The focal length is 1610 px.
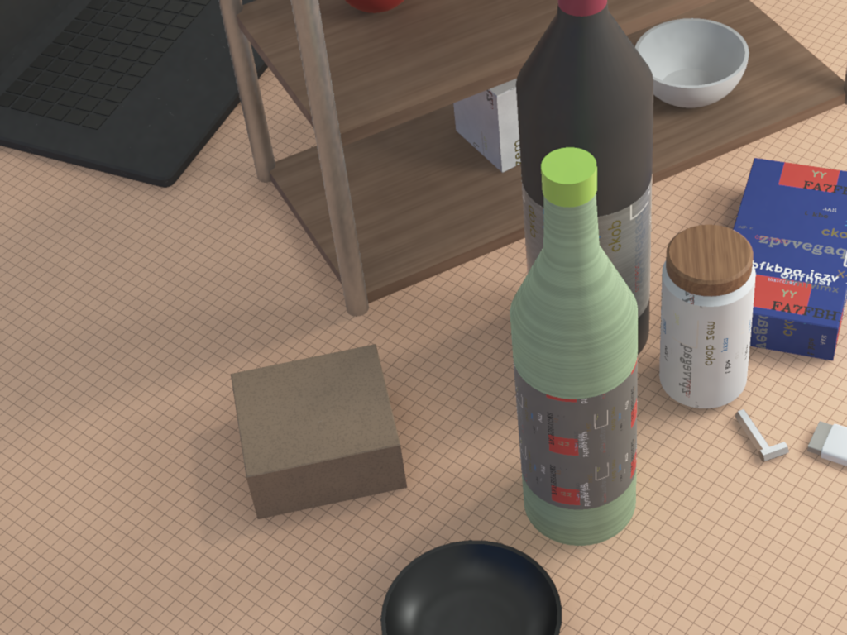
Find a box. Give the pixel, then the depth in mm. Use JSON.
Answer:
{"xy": [317, 432], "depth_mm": 1089}

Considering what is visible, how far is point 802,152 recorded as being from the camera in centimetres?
131.1

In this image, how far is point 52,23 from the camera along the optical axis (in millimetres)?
1511

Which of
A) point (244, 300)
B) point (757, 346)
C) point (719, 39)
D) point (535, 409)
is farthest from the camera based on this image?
point (719, 39)

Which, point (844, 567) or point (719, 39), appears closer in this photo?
point (844, 567)

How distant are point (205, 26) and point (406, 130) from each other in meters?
0.253

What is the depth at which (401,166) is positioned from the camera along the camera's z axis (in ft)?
4.352

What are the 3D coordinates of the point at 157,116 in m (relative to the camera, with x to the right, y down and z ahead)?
(-0.232, -0.175, 1.400)

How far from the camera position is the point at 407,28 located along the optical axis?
1.191m

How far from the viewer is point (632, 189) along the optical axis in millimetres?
1051

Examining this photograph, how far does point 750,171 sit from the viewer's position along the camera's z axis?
1.249m

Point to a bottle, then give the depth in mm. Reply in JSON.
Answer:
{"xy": [575, 368], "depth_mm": 936}

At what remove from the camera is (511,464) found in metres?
1.117

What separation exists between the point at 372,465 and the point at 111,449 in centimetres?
20.5

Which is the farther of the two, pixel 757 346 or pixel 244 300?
pixel 244 300

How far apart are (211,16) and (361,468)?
1.913ft

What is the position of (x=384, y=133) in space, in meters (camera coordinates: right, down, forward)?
(-0.033, -0.156, 1.358)

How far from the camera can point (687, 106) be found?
1.325 m

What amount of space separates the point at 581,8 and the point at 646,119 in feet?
0.304
